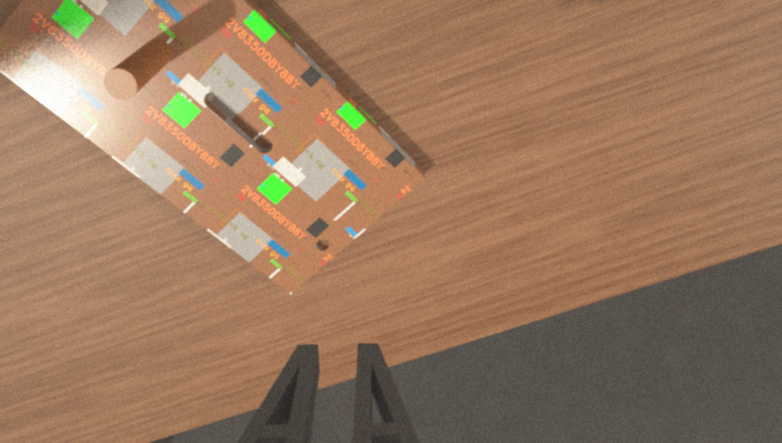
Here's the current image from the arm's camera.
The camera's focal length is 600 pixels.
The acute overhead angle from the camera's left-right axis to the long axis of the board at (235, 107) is 47 deg.
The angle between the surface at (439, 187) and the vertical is 90 deg.
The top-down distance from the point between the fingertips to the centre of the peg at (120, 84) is 3 inches.
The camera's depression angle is 61 deg.
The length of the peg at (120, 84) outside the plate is 2 inches.
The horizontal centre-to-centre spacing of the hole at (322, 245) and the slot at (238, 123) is 3 inches.
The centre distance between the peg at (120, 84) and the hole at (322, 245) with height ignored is 5 inches.
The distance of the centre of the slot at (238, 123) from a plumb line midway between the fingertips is 2 inches.
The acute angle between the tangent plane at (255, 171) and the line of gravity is 90 deg.
